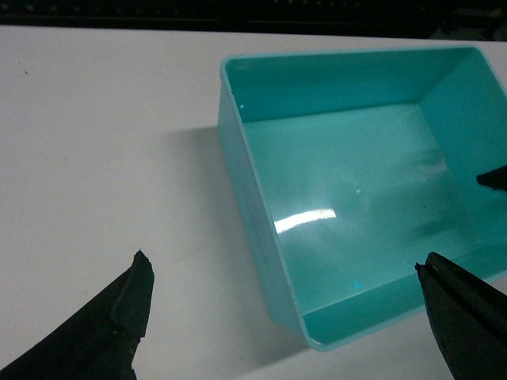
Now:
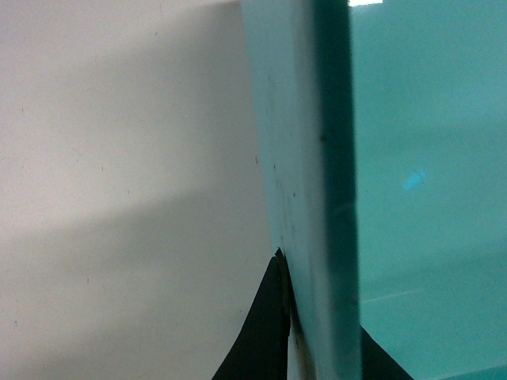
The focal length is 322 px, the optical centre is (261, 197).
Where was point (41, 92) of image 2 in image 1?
[143, 130]
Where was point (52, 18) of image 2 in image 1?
[153, 104]
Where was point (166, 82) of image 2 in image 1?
[196, 132]
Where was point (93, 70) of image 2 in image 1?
[166, 124]
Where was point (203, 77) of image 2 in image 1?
[212, 131]
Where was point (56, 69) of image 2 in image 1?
[151, 122]
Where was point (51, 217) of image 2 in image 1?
[138, 182]
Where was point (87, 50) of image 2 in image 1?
[165, 116]
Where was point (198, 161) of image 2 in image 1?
[207, 164]
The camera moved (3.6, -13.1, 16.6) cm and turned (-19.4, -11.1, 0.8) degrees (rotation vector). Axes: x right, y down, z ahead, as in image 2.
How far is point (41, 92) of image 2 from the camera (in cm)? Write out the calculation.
Match in image 1: (143, 130)
Lens distortion: small
Corrected for the turn = (143, 130) rotated by (19.4, 11.1, -0.8) degrees = (198, 11)
Disparity in x = 198 − 41 = 157 px
Pixels from centre = 198 − 261 = -63 px
Depth = (focal length × move right − pixels from centre × move ahead) ÷ disparity = (322 × 3.6 − (-63) × 16.6) ÷ 157 = (1159.2 − (-1045.8)) ÷ 157 = 2205 ÷ 157 = 14.0 cm
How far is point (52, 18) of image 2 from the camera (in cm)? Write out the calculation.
Match in image 1: (153, 104)
Lens distortion: small
Corrected for the turn = (153, 104) rotated by (19.4, 11.1, -0.8) degrees = (205, -23)
Disparity in x = 205 − 52 = 153 px
Pixels from centre = 205 − 261 = -56 px
Depth = (focal length × move right − pixels from centre × move ahead) ÷ disparity = (322 × 3.6 − (-56) × 16.6) ÷ 153 = (1159.2 − (-929.6)) ÷ 153 = 2088.8 ÷ 153 = 13.7 cm
